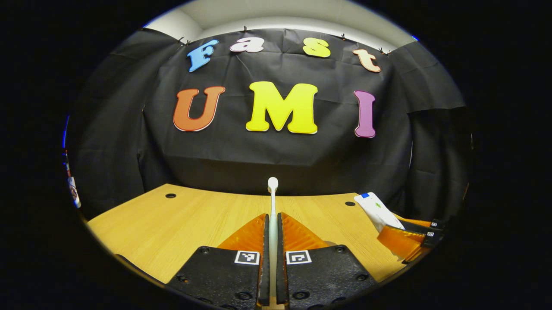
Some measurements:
Query: How far back from the lens is the point at 186,152 in cm?
Result: 57.9 cm
Query: How far back from the lens is the point at 273,162 in cm?
Result: 60.7 cm
Query: How far back from the lens is the point at 257,176 in cm?
Result: 61.2 cm
Query: How far back from the lens is the point at 208,174 in cm?
Result: 59.9 cm
Query: How far back from the lens is the point at 200,144 in cm?
Result: 58.4 cm
Query: How far back from the lens is the point at 272,113 in cm?
Result: 59.3 cm
